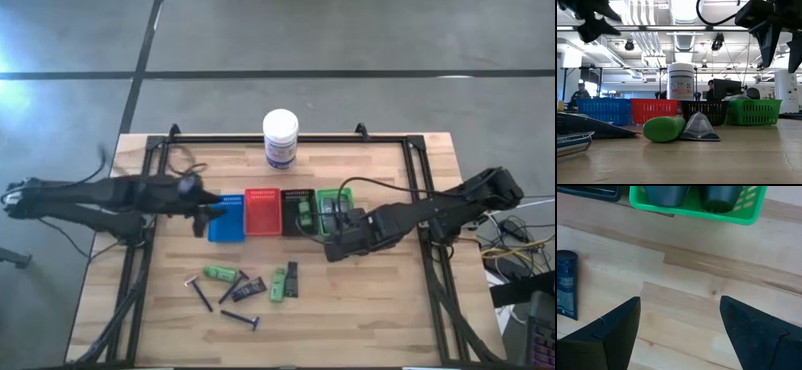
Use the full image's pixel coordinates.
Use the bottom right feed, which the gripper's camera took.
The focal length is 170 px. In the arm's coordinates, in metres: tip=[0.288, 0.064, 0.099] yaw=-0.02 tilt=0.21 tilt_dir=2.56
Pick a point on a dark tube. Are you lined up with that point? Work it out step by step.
Dark tube: at (563, 284)
Where the gripper would land: (692, 270)
Gap right in the image ≈ -0.166 m
Gap up in the image ≈ -0.018 m
Image right, in the arm's axes = (cos(yaw), sin(yaw)) = (cos(-0.02), sin(-0.02)) = (1.000, -0.020)
Image up, in the arm's axes = (-sin(yaw), cos(yaw)) = (0.020, 1.000)
Move = gap right × image right + gap up × image up = -0.166 × (1.000, -0.020) + (-0.018) × (0.020, 1.000) = (-0.166, -0.015) m
New position = tip + move = (0.288, 0.064) + (-0.166, -0.015) = (0.122, 0.049) m
Length of the move = √((-0.166)² + (-0.015)²) = 0.167 m
Lined up (within 0.02 m)? 0.167 ≥ 0.02, so no
